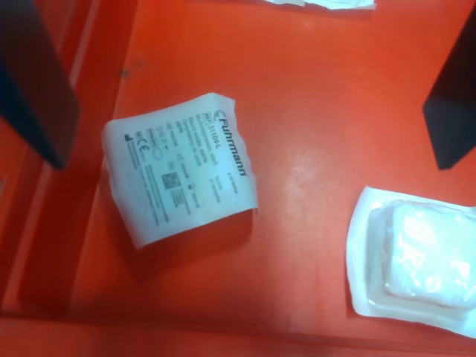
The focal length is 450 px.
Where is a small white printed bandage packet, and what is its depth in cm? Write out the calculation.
Pixel: (177, 160)
Opposite edges: (111, 188), (246, 150)
Apparent size = sqrt((246 - 111)^2 + (188 - 150)^2) = 140 px
Physical size ≈ 7.4 cm
Depth = focal length * physical size / apparent size = 450 * 7.4 / 140 = 23.8 cm
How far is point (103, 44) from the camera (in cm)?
26.0
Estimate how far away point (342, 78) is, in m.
0.30
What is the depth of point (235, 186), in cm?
23.3
